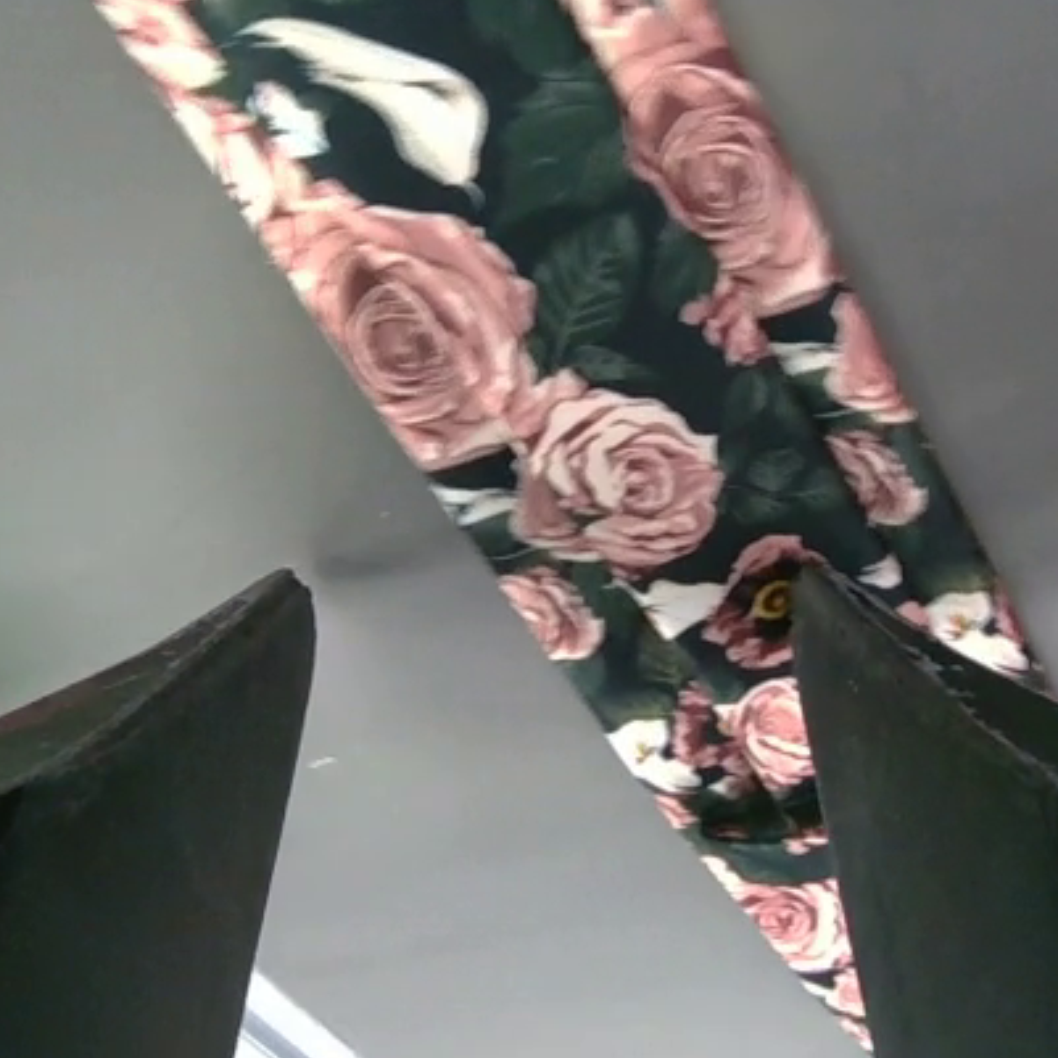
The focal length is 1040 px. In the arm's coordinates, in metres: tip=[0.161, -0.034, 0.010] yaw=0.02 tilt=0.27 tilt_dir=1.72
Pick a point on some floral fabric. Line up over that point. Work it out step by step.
Floral fabric: at (431, 38)
Where the gripper would land: (554, 592)
Error right in the image ≈ -0.013 m
Error up in the image ≈ 0.075 m
Image right, in the arm's axes = (cos(yaw), sin(yaw)) = (cos(0.02), sin(0.02)) = (1.000, 0.020)
Image up, in the arm's axes = (-sin(yaw), cos(yaw)) = (-0.020, 1.000)
Move = error right · image right + error up · image up = -0.013 · (1.000, 0.020) + 0.075 · (-0.020, 1.000) = (-0.014, 0.075) m
Goal = tip + move = (0.161, -0.034) + (-0.014, 0.075) = (0.147, 0.041) m
Distance to move = √((-0.014)² + 0.075²) = 0.076 m
Lined up before moving (within 0.02 m)? 0.076 ≥ 0.02, so no
